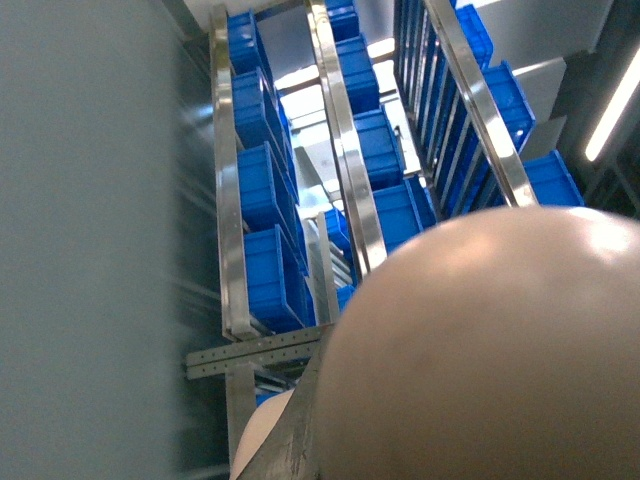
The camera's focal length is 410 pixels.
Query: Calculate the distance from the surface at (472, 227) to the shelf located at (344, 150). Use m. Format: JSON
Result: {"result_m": 1.767}
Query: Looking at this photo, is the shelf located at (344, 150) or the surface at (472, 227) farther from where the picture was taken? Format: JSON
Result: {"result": "shelf located at (344, 150)"}
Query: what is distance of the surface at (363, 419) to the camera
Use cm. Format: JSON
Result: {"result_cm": 6.0}
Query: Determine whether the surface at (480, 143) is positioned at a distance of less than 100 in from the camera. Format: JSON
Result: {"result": true}
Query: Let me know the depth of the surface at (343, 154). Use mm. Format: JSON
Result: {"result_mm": 1769}
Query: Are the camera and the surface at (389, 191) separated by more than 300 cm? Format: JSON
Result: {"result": false}
